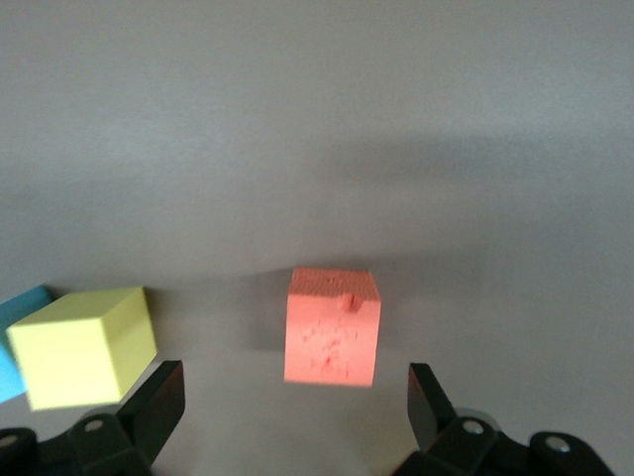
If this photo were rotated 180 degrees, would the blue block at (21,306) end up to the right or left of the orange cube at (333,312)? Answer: right
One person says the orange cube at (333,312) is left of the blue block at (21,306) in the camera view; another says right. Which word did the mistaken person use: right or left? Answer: left
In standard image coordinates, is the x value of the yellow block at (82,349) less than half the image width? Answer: yes
